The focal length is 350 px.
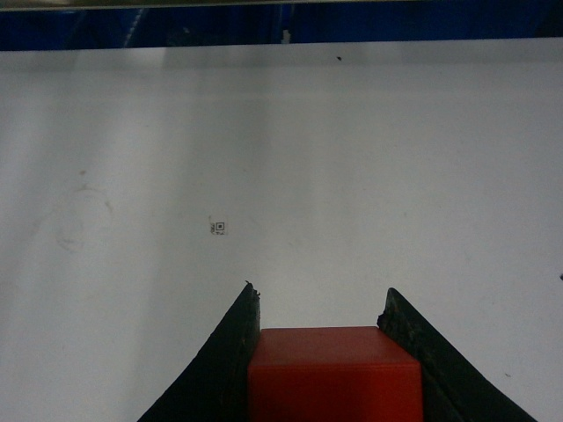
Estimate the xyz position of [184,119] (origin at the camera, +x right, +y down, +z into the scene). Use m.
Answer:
(-0.110, -0.106, 0.365)

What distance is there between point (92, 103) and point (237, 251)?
241 mm

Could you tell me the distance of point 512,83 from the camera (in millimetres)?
370

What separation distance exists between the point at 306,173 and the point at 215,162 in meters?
0.09

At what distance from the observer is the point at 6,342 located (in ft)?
0.94

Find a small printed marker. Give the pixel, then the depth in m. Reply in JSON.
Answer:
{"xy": [219, 229], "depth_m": 0.315}

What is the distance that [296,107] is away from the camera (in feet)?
1.19

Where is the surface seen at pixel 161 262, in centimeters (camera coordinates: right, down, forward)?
(-11.2, 3.5, 30.5)

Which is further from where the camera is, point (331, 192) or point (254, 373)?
point (331, 192)

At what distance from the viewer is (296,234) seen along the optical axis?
0.31 meters

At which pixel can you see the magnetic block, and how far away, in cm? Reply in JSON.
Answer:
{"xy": [334, 373], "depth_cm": 6.6}

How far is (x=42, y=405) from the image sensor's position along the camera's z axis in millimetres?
267

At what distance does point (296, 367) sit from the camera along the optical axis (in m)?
0.07

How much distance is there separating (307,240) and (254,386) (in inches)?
9.49

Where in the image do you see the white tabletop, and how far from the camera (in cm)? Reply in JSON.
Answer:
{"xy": [352, 157], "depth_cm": 33.9}

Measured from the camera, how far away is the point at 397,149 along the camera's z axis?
13.43 inches

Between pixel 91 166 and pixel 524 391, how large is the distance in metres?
0.42

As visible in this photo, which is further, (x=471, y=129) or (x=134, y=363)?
(x=471, y=129)

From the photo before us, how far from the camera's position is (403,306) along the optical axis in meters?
0.09

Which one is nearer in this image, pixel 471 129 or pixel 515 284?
pixel 515 284
